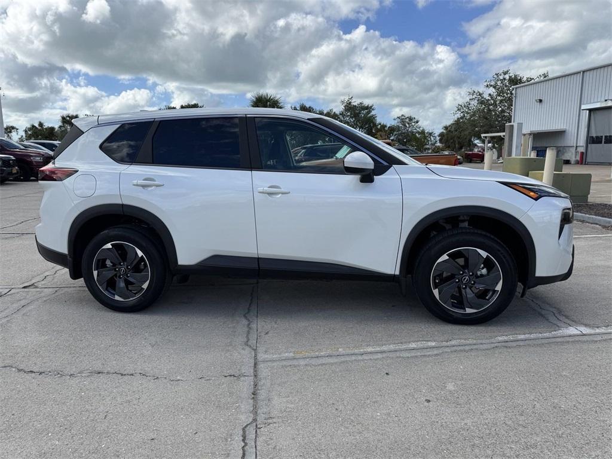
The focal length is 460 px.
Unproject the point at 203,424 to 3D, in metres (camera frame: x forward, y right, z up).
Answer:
(2.59, -0.57, -1.08)

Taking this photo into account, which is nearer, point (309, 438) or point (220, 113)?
point (309, 438)

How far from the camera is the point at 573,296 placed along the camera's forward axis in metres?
4.59

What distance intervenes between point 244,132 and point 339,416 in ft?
8.07

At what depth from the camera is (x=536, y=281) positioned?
12.3 ft

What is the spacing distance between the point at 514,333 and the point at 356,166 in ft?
6.10

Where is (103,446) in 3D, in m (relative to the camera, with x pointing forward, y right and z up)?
(2.39, -1.04, -1.12)

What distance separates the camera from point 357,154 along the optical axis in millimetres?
3645

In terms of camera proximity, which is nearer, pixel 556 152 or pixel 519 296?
pixel 519 296

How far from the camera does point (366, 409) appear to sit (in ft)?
8.91

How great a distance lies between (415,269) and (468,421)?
1.46 metres

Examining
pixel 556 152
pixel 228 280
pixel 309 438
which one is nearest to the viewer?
pixel 309 438

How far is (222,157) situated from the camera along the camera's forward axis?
4.01 metres

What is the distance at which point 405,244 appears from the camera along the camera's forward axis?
377 cm

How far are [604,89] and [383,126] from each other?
1985 cm

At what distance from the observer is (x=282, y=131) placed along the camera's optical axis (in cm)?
402

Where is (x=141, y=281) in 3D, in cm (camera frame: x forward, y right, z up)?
(416, -148, -47)

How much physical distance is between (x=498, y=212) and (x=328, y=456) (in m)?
2.36

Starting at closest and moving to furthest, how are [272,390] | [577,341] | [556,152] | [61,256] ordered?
[272,390] < [577,341] < [61,256] < [556,152]

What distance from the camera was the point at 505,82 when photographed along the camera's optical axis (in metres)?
50.4

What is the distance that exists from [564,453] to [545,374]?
848mm

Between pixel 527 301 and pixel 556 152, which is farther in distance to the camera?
pixel 556 152

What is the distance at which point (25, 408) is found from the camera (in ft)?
9.02
